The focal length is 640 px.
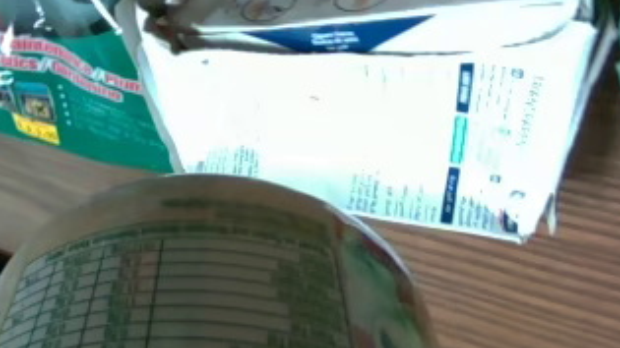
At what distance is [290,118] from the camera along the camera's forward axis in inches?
7.51

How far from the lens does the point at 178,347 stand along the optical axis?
0.207 ft

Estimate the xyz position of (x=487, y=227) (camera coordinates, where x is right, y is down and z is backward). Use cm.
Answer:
(5.1, 1.6, -20.0)

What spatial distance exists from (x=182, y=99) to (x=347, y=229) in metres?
0.115

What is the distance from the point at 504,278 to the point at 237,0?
14.6 centimetres

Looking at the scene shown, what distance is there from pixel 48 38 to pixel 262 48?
3.55 inches

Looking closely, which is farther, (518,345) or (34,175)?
(34,175)

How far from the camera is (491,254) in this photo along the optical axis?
24.4 centimetres

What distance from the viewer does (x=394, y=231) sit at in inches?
10.10

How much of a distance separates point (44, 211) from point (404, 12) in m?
0.307

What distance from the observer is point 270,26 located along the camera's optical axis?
0.167 m

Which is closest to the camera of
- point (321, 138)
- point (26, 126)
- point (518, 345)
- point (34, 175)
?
point (321, 138)

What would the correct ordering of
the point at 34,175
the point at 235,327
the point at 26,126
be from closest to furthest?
the point at 235,327 < the point at 26,126 < the point at 34,175

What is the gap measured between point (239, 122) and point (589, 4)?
9.6 cm

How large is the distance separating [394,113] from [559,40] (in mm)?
44

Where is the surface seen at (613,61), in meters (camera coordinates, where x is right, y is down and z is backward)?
(0.071, -0.026, -0.169)

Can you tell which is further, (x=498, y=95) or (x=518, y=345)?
(x=518, y=345)

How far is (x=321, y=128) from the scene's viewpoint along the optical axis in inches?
7.53

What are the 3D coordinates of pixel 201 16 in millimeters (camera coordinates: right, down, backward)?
(-30, -43, -176)

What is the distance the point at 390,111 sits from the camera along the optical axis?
178 millimetres

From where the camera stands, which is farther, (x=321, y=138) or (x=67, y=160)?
(x=67, y=160)

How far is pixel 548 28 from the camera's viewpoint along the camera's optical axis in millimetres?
147

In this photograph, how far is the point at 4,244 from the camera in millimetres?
472
